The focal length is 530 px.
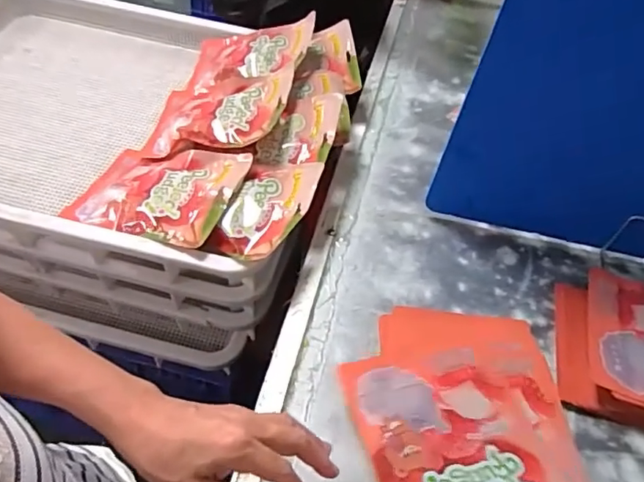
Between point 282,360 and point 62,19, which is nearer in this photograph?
point 282,360

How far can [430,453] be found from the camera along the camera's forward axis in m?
0.457

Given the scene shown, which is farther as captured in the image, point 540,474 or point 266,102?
point 266,102

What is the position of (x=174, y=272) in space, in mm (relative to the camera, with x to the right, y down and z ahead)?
(-183, 39, 647)

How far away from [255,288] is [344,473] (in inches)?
9.73

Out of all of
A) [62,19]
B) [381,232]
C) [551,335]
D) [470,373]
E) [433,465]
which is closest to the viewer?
[433,465]

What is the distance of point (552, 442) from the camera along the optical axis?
18.91 inches

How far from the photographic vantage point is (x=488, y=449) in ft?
1.537

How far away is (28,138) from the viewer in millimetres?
764

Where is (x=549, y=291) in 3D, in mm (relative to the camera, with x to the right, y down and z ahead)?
(275, 61, 658)

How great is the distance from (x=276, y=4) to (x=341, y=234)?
0.566m

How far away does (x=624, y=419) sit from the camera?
1.803 feet

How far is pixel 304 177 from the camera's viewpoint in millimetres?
644

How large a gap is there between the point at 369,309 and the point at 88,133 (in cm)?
49.8

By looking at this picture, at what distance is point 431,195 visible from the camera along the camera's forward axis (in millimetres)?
686

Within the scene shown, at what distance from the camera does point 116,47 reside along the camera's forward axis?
914 millimetres

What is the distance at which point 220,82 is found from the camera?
788mm

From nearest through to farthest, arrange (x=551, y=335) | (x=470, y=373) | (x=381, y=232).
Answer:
(x=470, y=373), (x=551, y=335), (x=381, y=232)

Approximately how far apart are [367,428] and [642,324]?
334mm

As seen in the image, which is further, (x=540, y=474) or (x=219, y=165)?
(x=219, y=165)

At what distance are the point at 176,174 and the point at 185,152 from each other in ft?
0.175

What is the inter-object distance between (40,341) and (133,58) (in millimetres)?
676

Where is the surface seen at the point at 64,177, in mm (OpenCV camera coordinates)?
(-356, -88, 720)
